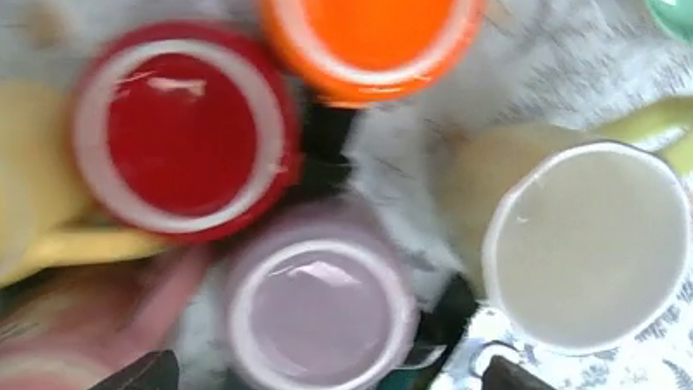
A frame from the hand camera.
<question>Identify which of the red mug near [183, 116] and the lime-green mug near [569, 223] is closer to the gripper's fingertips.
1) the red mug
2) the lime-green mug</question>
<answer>1</answer>
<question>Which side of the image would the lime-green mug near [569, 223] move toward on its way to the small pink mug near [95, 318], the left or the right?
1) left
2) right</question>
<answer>1</answer>
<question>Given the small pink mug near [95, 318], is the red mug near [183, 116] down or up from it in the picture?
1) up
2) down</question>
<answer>1</answer>
